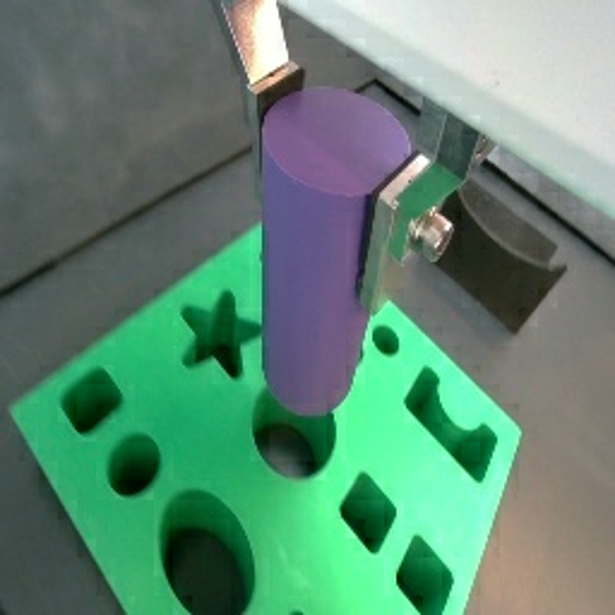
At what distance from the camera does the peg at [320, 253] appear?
That's 12.0 centimeters.

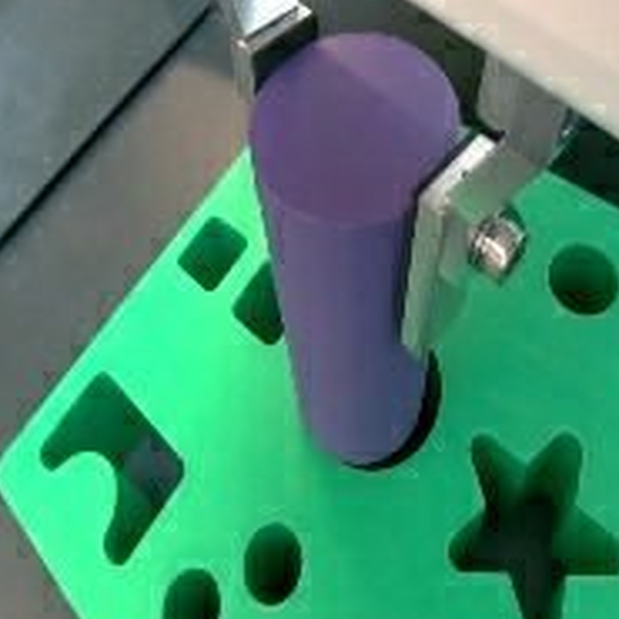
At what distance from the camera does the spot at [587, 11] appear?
That's 6.7 centimeters.

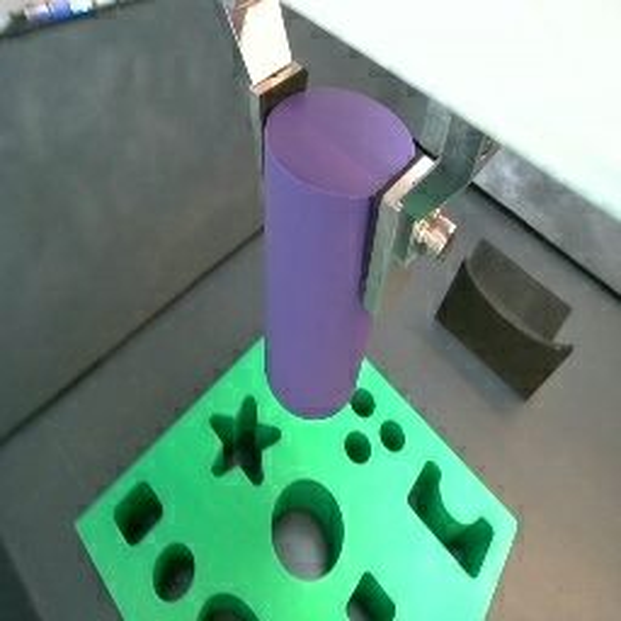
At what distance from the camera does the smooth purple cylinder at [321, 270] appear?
That's 13.0 centimeters.

